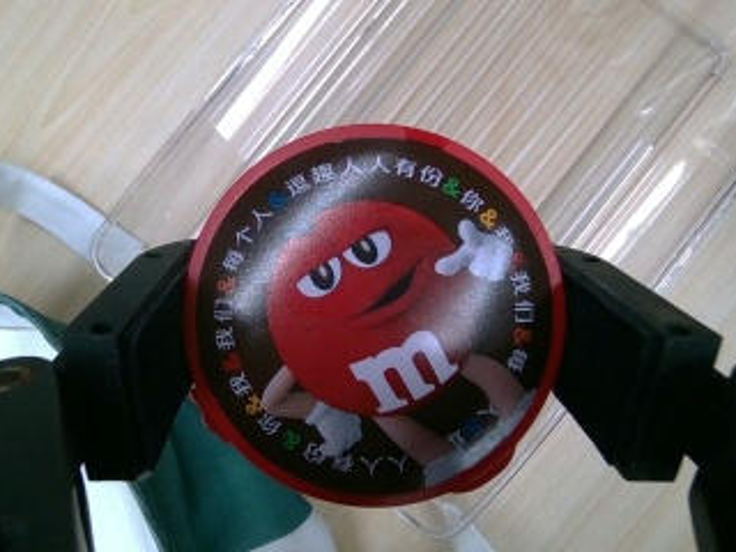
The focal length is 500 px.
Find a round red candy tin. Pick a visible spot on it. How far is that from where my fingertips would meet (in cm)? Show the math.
Where the fingertips would meet: pixel (378, 285), depth: about 11.2 cm
Round red candy tin: pixel (376, 293), depth: about 7.3 cm
Forward = object depth - fingertip depth = 7.3 - 11.2 = -3.9 cm
Right of the fingertips: about -0.4 cm
Down from the fingertips: about 0.1 cm
Total distance = sqrt(forward^2 + right^2 + down^2) = sqrt((-3.9)^2 + (-0.4)^2 + 0.1^2) = 3.9 cm
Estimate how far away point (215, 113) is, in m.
0.25
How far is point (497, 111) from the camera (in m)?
0.24
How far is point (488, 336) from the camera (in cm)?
7.5
